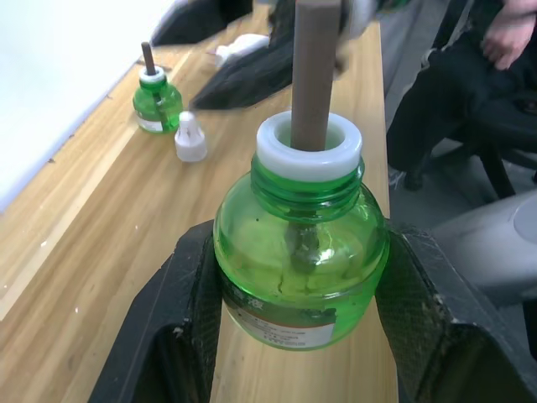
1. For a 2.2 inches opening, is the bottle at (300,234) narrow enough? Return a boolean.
true
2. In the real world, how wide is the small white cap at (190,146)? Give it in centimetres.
2.6
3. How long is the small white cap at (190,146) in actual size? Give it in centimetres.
4.4
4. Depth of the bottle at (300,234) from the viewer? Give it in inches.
2.7
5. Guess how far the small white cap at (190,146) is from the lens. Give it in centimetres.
28.8
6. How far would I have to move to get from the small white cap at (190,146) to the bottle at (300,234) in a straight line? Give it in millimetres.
237
